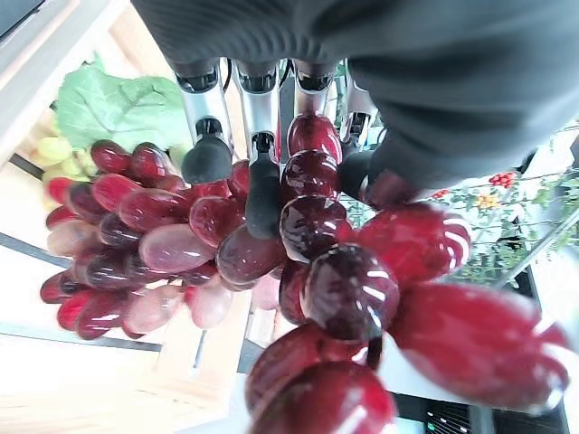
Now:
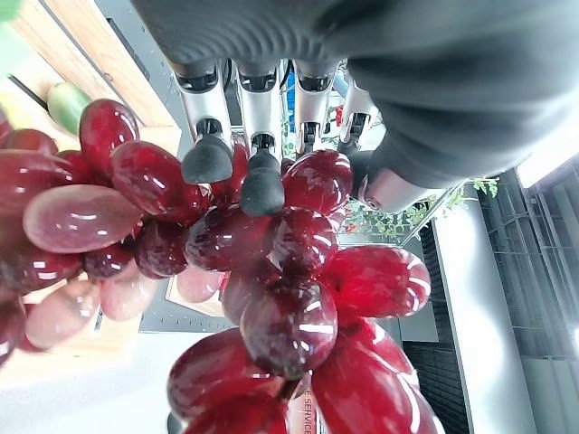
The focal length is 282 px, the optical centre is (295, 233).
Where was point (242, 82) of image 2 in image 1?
on the gripper
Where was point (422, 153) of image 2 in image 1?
on the gripper
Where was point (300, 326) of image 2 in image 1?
moved
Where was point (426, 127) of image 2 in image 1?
on the gripper
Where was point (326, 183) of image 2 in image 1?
moved
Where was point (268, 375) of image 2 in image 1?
on the gripper
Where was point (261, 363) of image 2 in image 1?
on the gripper
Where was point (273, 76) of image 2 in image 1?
on the gripper
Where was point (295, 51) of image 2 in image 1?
on the gripper
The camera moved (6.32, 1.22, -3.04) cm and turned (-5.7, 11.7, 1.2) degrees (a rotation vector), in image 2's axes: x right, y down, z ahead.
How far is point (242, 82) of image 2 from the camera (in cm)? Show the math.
In image 1: it moves with the camera, so can't triangulate
Depth by eye ≈ 12.0 cm
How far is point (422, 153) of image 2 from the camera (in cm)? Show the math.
In image 1: it moves with the camera, so can't triangulate
Depth by eye ≈ 7.4 cm
